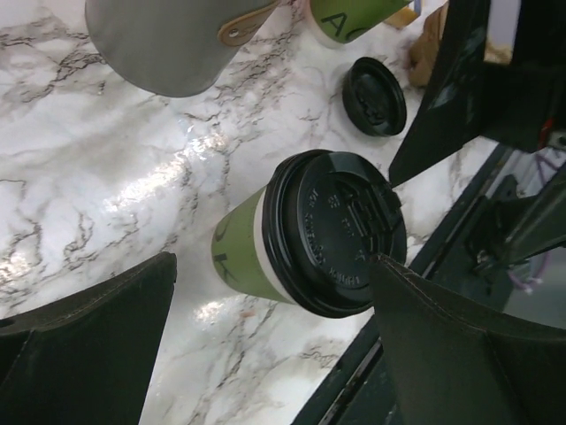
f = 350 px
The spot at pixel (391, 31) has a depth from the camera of 17.7 inches.
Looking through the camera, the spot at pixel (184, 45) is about 8.3 inches away.
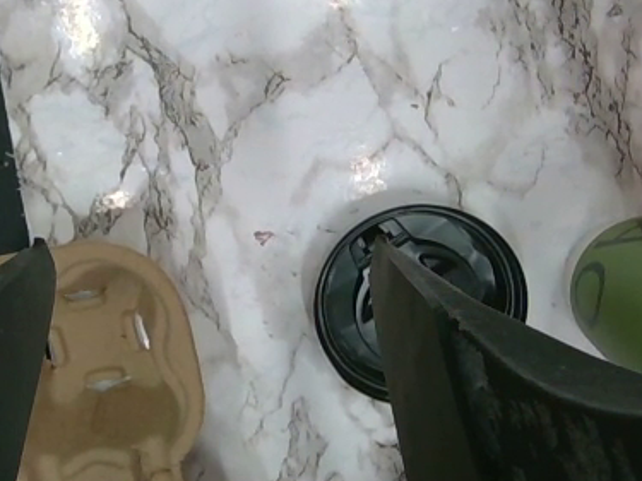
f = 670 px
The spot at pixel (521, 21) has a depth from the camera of 11.8 inches.
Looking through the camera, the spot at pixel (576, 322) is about 13.0 inches away.
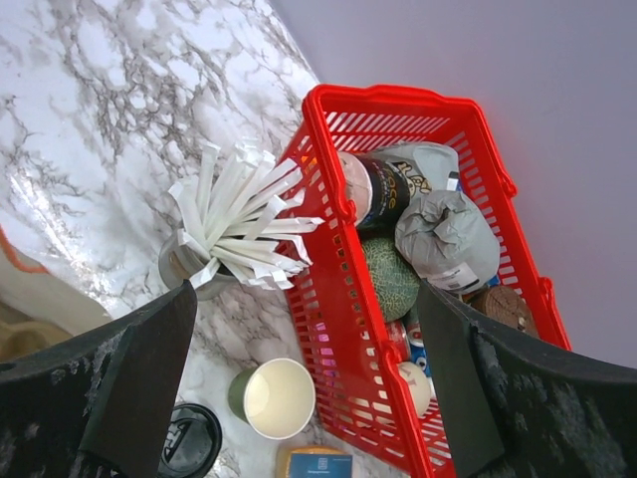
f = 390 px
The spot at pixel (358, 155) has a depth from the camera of 20.3 inches.
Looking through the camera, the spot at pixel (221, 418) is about 20.0 inches away.
